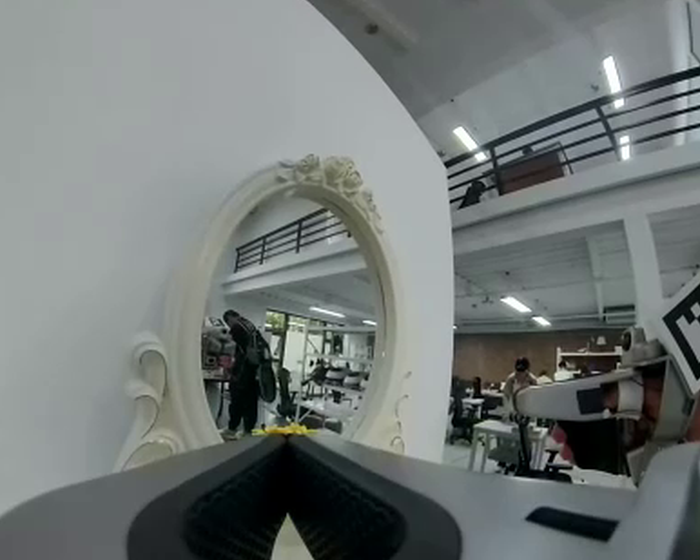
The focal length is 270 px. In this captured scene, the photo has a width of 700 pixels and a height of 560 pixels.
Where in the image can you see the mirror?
[292, 312]

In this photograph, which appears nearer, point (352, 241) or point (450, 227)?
point (352, 241)

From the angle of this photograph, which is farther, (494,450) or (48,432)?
(494,450)

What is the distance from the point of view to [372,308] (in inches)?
26.90

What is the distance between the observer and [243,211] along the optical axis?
1.348ft

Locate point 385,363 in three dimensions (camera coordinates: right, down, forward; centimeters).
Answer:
(9.0, 20.1, 65.6)

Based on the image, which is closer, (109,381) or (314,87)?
(109,381)

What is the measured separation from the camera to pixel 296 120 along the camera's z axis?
0.571 m

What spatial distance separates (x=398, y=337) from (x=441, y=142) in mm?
6050

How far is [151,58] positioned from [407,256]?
78.0 centimetres

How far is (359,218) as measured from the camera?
2.096 feet

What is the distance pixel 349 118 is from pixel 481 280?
174.21 inches

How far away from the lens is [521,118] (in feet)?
15.089

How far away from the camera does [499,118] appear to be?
4.750 meters

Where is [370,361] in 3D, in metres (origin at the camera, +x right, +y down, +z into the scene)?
(0.054, 0.197, 0.653)

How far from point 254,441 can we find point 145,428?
31.6 cm

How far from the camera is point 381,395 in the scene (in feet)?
2.041

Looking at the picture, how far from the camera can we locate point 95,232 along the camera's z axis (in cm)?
27.5
